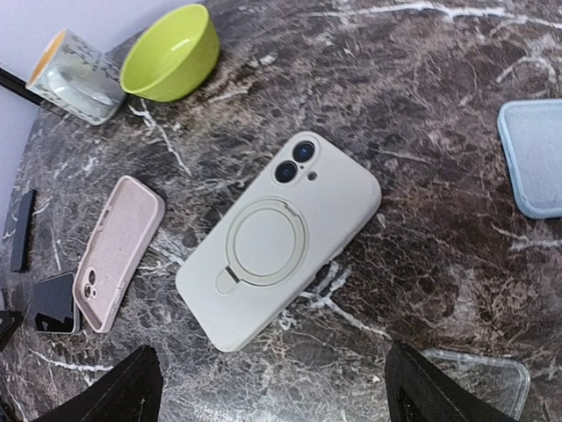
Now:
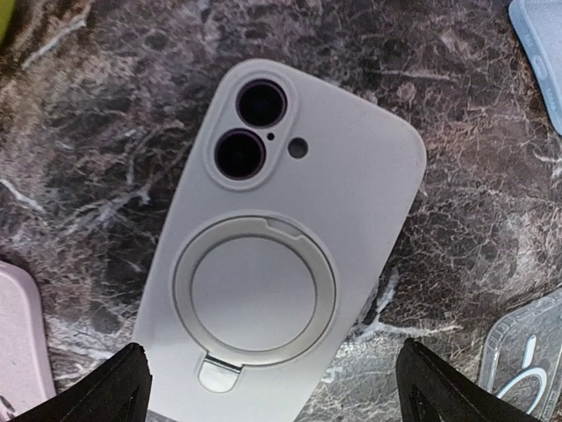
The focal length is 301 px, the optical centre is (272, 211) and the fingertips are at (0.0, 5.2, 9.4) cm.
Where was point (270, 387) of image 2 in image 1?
[247, 301]
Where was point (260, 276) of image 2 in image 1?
[271, 231]
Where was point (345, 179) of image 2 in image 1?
[328, 196]
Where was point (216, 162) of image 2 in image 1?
[274, 173]
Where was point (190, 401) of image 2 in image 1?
[204, 294]
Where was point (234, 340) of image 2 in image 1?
[244, 262]
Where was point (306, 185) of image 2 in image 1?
[308, 193]
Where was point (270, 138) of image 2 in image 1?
[301, 168]
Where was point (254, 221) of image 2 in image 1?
[279, 204]
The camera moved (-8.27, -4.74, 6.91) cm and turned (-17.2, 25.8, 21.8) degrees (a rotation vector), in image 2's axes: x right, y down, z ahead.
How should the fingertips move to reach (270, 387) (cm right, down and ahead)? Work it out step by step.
In image 1: (247, 301)
Lens distortion: large, but it mostly cancels out here
With the camera's turn undone = (247, 301) rotated by (17.2, -25.8, -21.8) degrees = (125, 244)
Parallax in x = 125 - 270 = -145 px
Pixels from centre = 125 - 272 = -147 px
Depth = (focal length * move right - pixels from centre * move ahead) / parallax = (301 * (-8.27) - (-147) * 6.91) / (-145) = (-2489.27 - (-1015.77)) / (-145) = -1473.5 / (-145) = 10.2 cm
Right of the camera ≈ -0.1 cm
Down from the camera ≈ 6.8 cm
From the fingertips = (right, down, depth) - fingertips = (-0.1, 6.8, 10.2) - (0.0, 5.2, 9.4) = (-0.1, 1.6, 0.8) cm
Would the fingertips close on that exact spot? maybe
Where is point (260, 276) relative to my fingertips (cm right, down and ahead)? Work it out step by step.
In image 1: (271, 231)
Lens distortion: small
With the camera's turn undone = (271, 231) rotated by (17.2, -25.8, -21.8) degrees = (116, 165)
Parallax in x = 116 - 260 = -144 px
Pixels from centre = 116 - 272 = -156 px
Depth = (focal length * move right - pixels from centre * move ahead) / parallax = (301 * (-8.27) - (-156) * 6.91) / (-144) = (-2489.27 - (-1077.96)) / (-144) = -1411.31 / (-144) = 9.8 cm
Right of the camera = (x - centre x) * depth / focal length = (260 - 272) * 9.8 / 301 = -0.4 cm
Down from the camera = (y - centre y) * depth / focal length = (276 - 211) * 9.8 / 301 = 2.1 cm
From the fingertips = (right, down, depth) - fingertips = (-0.4, 2.1, 9.8) - (0.0, 5.2, 9.4) = (-0.4, -3.1, 0.4) cm
Would the fingertips close on that exact spot? no
